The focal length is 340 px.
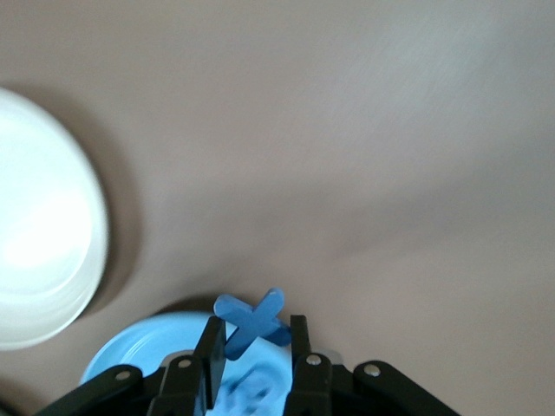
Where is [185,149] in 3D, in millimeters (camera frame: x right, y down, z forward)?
(-72, -46, 257)

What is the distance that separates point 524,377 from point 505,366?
0.02m

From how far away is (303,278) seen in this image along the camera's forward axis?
0.26 m

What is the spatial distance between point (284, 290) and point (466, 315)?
141 millimetres

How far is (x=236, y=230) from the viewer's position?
26.2cm

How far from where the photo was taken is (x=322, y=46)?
23.6 cm

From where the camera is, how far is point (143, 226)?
0.884 ft

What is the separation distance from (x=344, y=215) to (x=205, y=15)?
0.582 ft

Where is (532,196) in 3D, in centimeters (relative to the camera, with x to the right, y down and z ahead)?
(18.0, -0.9, 23.7)

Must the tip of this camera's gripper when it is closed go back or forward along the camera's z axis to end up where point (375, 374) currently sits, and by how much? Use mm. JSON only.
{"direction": "back", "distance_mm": 59}

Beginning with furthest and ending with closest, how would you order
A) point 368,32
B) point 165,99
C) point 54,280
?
point 54,280 > point 165,99 > point 368,32

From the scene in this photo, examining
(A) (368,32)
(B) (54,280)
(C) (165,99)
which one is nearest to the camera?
(A) (368,32)

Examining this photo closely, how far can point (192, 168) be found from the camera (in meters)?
0.26

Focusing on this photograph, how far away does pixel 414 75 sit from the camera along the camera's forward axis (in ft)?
0.76

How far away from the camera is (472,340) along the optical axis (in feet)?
0.84

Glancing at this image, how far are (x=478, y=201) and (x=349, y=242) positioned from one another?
0.317 feet

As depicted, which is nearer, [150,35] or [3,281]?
[150,35]

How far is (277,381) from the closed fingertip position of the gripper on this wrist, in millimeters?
127

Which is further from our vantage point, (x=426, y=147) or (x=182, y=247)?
(x=182, y=247)

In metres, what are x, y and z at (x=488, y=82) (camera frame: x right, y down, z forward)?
(0.144, -0.087, 0.229)

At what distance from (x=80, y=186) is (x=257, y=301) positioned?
16.7cm

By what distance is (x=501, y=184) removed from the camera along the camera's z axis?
23.8 centimetres

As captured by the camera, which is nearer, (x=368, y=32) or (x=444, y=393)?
(x=368, y=32)

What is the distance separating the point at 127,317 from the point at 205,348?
19.0 centimetres

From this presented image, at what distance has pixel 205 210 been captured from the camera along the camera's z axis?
0.26 meters

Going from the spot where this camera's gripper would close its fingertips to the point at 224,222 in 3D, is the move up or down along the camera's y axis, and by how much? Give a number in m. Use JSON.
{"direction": "up", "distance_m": 0.050}

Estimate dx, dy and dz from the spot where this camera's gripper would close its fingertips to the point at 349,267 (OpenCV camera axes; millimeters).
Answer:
(65, -15, 94)
